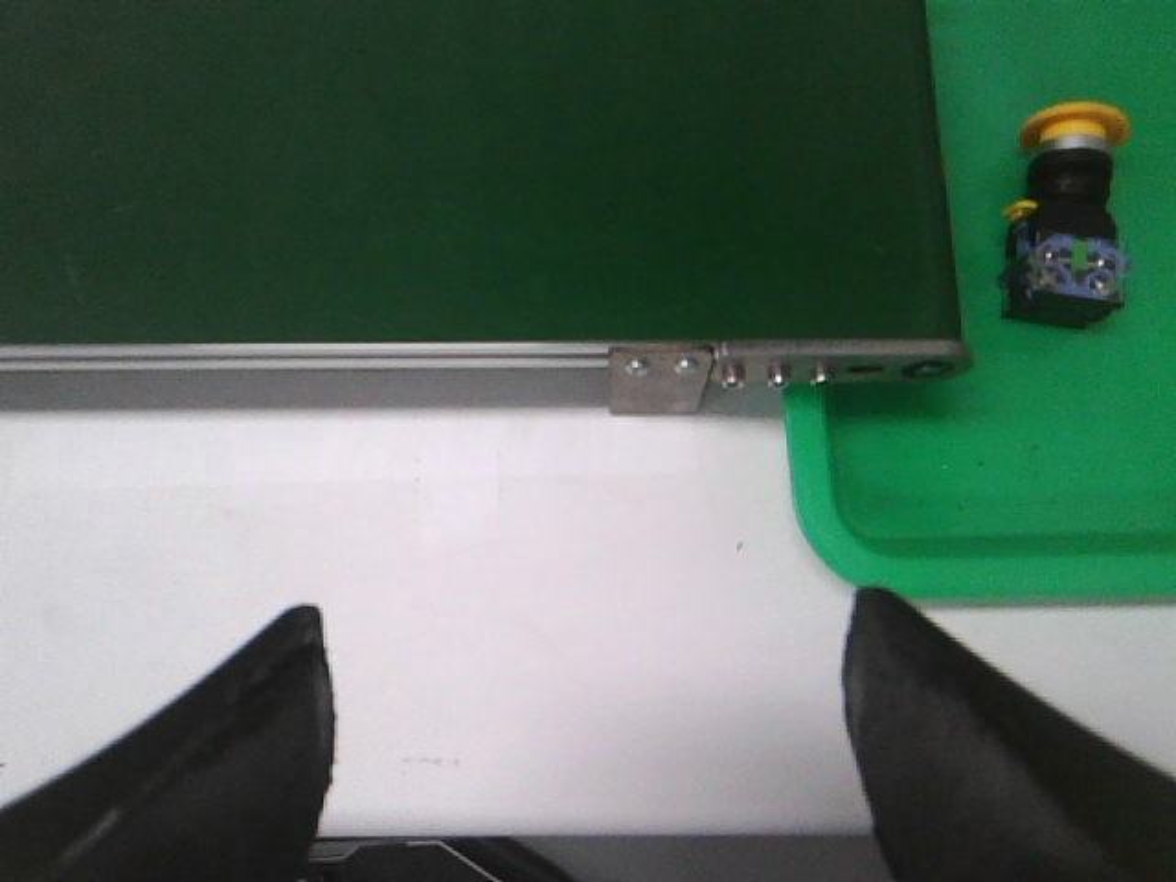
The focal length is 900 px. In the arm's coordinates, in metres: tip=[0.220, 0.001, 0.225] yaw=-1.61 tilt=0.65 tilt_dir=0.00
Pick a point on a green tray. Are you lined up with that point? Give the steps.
Green tray: at (1018, 478)
Spot straight below the gripper: (625, 685)
Error right in the image ≈ 0.146 m
Error up in the image ≈ 0.070 m
Image right, in the arm's axes = (cos(yaw), sin(yaw)) = (cos(-1.61), sin(-1.61)) = (-0.039, -0.999)
Image up, in the arm's axes = (-sin(yaw), cos(yaw)) = (0.999, -0.039)
Move = error right * image right + error up * image up = 0.146 * (-0.039, -0.999) + 0.070 * (0.999, -0.039) = (0.064, -0.149) m
New position = tip + move = (0.220, 0.001) + (0.064, -0.149) = (0.284, -0.148) m
Length of the move = sqrt(0.064^2 + (-0.149)^2) = 0.162 m
Lined up (within 0.02 m)? 0.162 >= 0.02, so no
